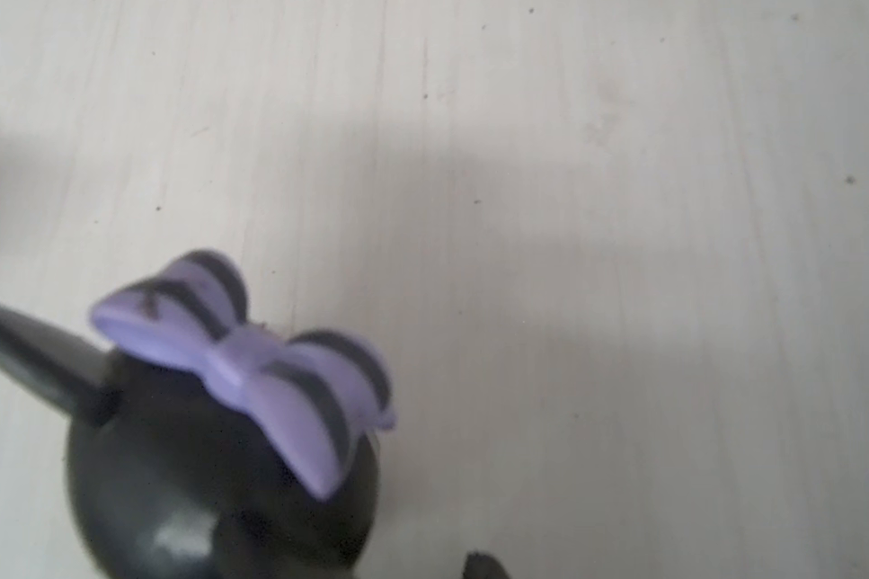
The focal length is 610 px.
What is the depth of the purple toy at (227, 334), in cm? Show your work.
Real size ≈ 2.7 cm
Opposite edges: (154, 278), (362, 437)
Size in the image = √((362 − 154)² + (437 − 278)²) = 262 px
Depth = focal length × real size / size in the image = 610 × 2.7 / 262 = 6.3 cm
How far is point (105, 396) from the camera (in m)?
0.06
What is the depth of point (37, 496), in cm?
11.4
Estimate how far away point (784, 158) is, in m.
0.12
